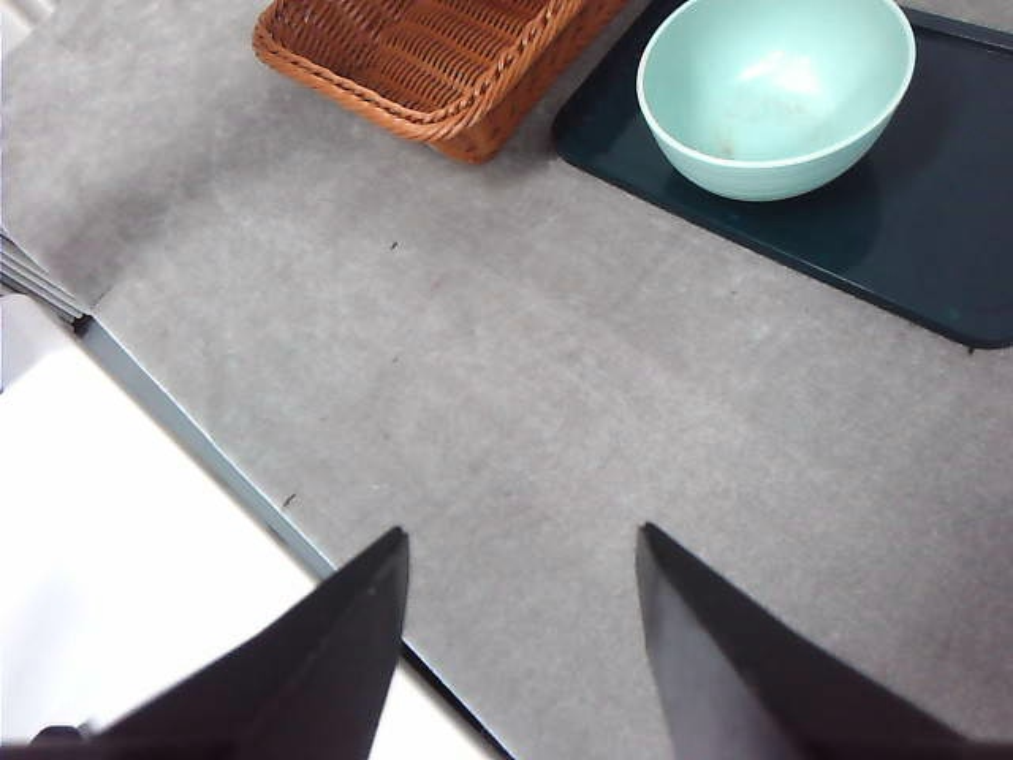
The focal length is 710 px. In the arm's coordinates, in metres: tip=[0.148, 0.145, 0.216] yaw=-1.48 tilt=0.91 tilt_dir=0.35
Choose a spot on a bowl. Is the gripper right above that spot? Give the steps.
Bowl: pixel (765, 95)
Where the gripper would land: (674, 675)
Gap right in the image ≈ 0.079 m
Gap up in the image ≈ 0.284 m
Image right, in the arm's axes = (cos(yaw), sin(yaw)) = (cos(-1.48), sin(-1.48)) = (0.091, -0.996)
Image up, in the arm's axes = (-sin(yaw), cos(yaw)) = (0.996, 0.091)
Move = gap right * image right + gap up * image up = 0.079 * (0.091, -0.996) + 0.284 * (0.996, 0.091) = (0.290, -0.053) m
Target = tip + move = (0.148, 0.145) + (0.290, -0.053) = (0.438, 0.092) m
Length of the move = sqrt(0.290^2 + (-0.053)^2) = 0.295 m
Lined up (within 0.02 m)? 0.295 >= 0.02, so no
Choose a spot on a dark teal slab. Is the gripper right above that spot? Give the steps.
Dark teal slab: pixel (909, 233)
Where the gripper would land: (674, 675)
Gap right in the image ≈ 0.128 m
Gap up in the image ≈ 0.187 m
Image right, in the arm's axes = (cos(yaw), sin(yaw)) = (cos(-1.48), sin(-1.48)) = (0.091, -0.996)
Image up, in the arm's axes = (-sin(yaw), cos(yaw)) = (0.996, 0.091)
Move = gap right * image right + gap up * image up = 0.128 * (0.091, -0.996) + 0.187 * (0.996, 0.091) = (0.198, -0.110) m
Target = tip + move = (0.148, 0.145) + (0.198, -0.110) = (0.346, 0.035) m
Length of the move = sqrt(0.198^2 + (-0.110)^2) = 0.227 m
Lined up (within 0.02 m)? 0.227 >= 0.02, so no
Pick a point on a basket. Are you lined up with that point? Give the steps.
Basket: pixel (448, 75)
Where the gripper would land: (674, 675)
Gap right in the image ≈ -0.104 m
Gap up in the image ≈ 0.357 m
Image right, in the arm's axes = (cos(yaw), sin(yaw)) = (cos(-1.48), sin(-1.48)) = (0.091, -0.996)
Image up, in the arm's axes = (-sin(yaw), cos(yaw)) = (0.996, 0.091)
Move = gap right * image right + gap up * image up = -0.104 * (0.091, -0.996) + 0.357 * (0.996, 0.091) = (0.346, 0.136) m
Target = tip + move = (0.148, 0.145) + (0.346, 0.136) = (0.494, 0.281) m
Length of the move = sqrt(0.346^2 + 0.136^2) = 0.372 m
Lined up (within 0.02 m)? 0.372 >= 0.02, so no
